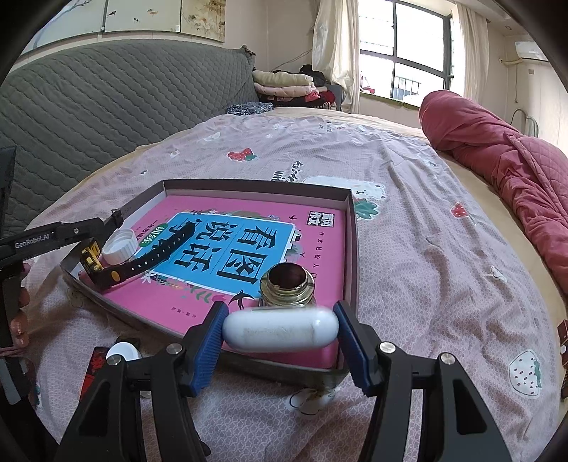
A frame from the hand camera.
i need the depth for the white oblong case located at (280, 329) 0.094 m
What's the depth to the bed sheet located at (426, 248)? 0.225 m
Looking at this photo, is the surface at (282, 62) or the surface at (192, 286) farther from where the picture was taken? the surface at (282, 62)
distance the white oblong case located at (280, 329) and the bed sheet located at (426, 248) 0.224 m
